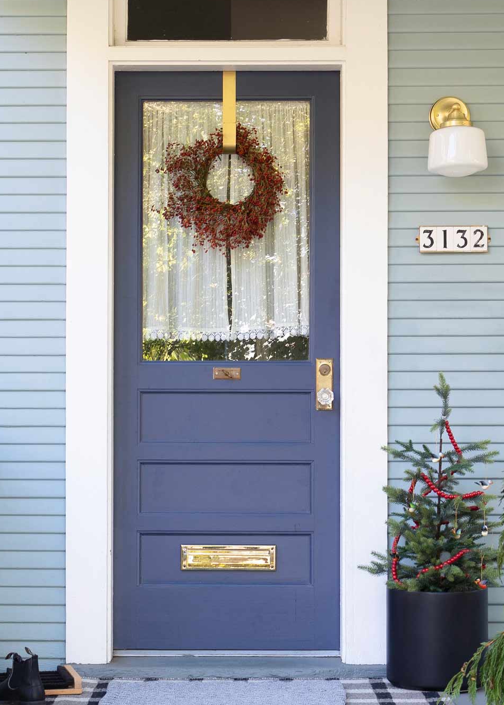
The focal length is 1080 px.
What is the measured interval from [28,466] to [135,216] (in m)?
0.94

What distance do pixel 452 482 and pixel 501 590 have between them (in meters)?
0.50

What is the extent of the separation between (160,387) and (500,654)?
1.72 meters

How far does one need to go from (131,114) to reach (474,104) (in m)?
1.18

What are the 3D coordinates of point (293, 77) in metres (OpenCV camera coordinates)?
(0.15, -0.97, 3.77)

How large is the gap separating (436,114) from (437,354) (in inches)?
31.9

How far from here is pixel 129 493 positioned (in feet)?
12.2

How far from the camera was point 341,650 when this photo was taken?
367cm

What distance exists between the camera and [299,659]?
3663 millimetres

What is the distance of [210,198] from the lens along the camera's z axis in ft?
12.3

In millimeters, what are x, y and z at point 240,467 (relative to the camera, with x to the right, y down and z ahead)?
(-39, 397, 3728)

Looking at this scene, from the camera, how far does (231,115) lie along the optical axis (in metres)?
3.76

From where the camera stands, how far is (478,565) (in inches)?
129

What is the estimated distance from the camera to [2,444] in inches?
143

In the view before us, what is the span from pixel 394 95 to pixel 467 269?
25.3 inches

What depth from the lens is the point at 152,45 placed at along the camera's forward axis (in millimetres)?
3661

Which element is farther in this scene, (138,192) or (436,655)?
(138,192)

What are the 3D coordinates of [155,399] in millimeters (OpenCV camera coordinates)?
(-336, 162, 3735)

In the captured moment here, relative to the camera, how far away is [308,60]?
3.66 meters

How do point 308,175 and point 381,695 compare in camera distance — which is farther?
point 308,175
